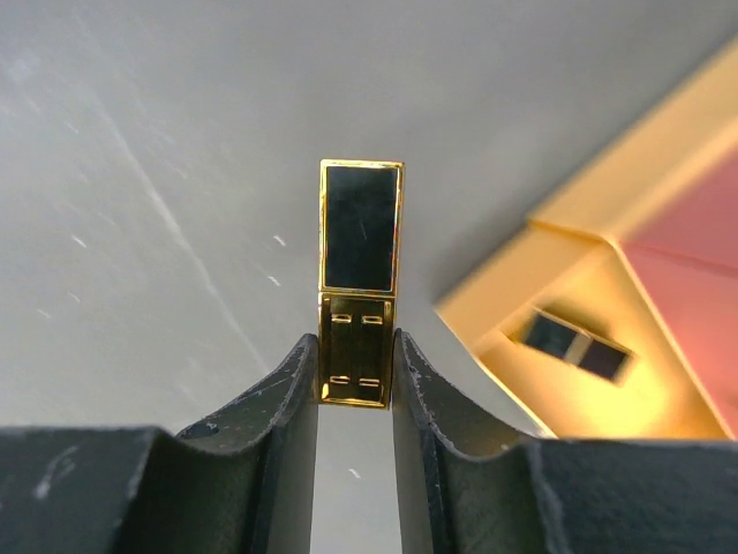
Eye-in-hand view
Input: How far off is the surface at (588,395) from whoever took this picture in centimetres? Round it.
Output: 30
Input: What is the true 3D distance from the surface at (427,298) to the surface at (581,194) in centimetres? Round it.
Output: 10
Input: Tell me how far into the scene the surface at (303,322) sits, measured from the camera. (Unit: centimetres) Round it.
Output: 24
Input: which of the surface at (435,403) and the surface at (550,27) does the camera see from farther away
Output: surface at (550,27)
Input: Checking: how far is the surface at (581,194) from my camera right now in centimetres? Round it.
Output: 22
